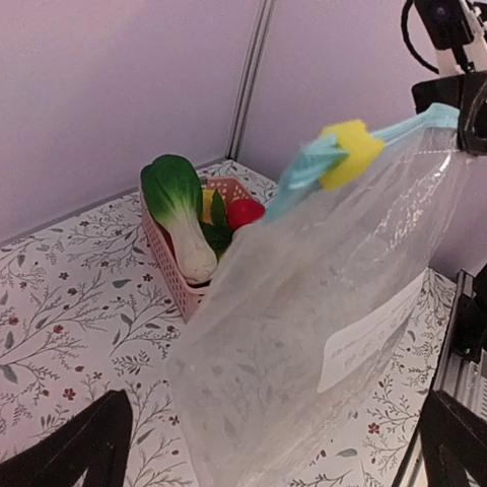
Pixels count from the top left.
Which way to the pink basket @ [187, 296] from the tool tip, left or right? Left
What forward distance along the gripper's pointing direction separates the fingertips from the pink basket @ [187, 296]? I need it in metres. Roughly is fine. Approx. 0.31 metres
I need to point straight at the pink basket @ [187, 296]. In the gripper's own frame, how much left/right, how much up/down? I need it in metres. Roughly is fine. Left 0.12 metres, down 0.17 metres
